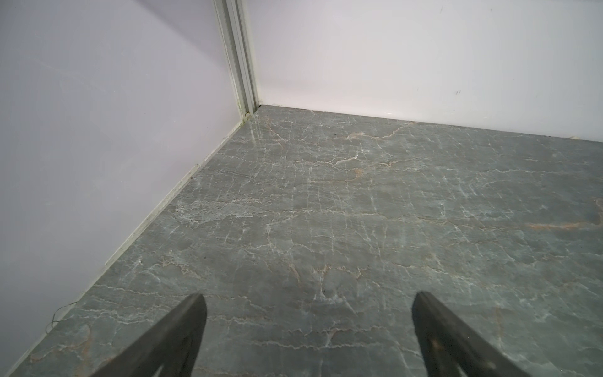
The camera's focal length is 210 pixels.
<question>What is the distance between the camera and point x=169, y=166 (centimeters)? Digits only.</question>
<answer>31.5</answer>
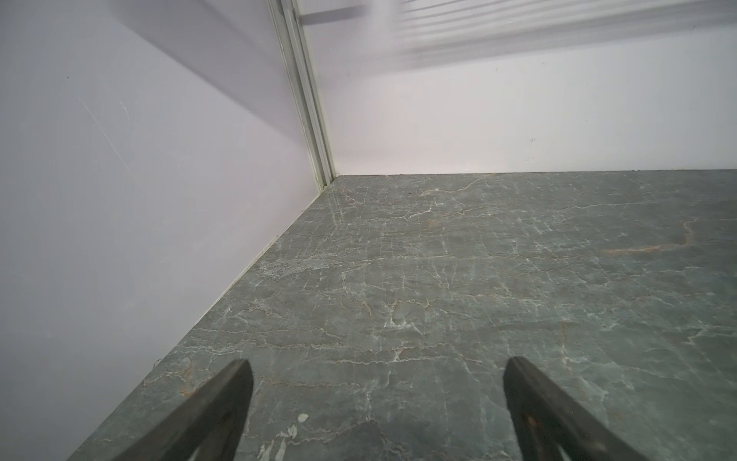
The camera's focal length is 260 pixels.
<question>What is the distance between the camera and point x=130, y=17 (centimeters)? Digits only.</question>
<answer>26.2</answer>
